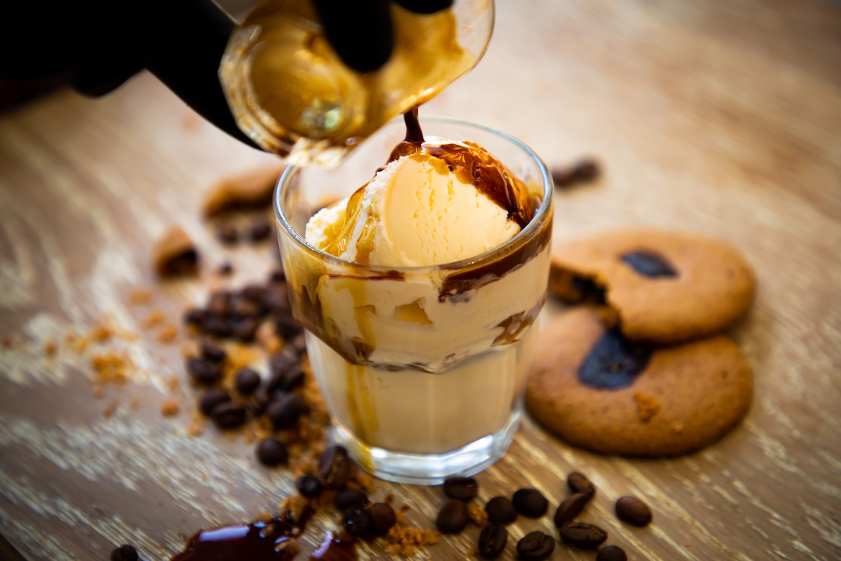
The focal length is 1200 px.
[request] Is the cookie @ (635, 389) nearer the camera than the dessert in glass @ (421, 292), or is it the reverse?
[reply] The dessert in glass is closest.
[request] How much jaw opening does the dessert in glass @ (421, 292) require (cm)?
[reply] Something like 7.2 centimeters.
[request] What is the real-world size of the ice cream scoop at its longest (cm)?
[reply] I'd put the ice cream scoop at 6.2 centimeters.
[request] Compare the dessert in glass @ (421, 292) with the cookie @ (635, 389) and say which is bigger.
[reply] It'd be the dessert in glass.
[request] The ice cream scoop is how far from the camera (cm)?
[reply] Approximately 33.1 centimeters.
